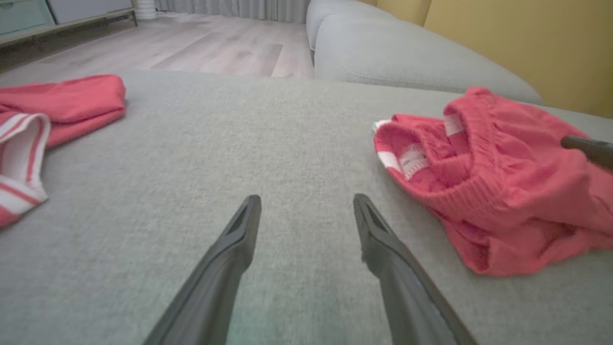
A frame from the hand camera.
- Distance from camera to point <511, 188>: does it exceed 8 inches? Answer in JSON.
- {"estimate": false}
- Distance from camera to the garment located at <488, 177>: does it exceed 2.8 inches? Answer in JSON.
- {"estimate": true}
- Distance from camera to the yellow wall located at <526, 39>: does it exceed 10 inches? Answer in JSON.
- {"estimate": true}
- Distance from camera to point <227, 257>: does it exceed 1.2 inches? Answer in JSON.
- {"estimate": true}
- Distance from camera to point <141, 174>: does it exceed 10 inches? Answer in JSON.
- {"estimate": false}
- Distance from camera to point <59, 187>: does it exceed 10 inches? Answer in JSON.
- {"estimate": false}
